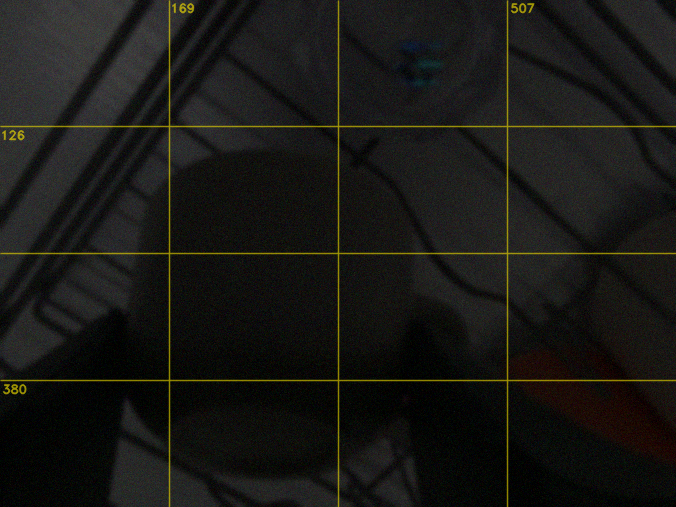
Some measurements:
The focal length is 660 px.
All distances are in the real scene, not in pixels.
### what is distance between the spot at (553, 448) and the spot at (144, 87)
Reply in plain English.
Straight line: 20.6 cm.

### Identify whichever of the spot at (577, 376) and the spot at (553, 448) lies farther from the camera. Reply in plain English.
The farther one is the spot at (577, 376).

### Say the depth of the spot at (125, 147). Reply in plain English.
25.1 cm or so.

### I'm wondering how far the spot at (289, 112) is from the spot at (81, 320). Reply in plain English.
~13.0 cm

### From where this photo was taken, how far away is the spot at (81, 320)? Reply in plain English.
I'd say 28.5 cm.

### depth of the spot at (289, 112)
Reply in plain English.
The spot at (289, 112) sits about 25.2 cm away.

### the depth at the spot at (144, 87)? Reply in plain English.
I'd estimate 24.0 cm.

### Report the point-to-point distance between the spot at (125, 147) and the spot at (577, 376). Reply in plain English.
Estimated: 19.7 cm.

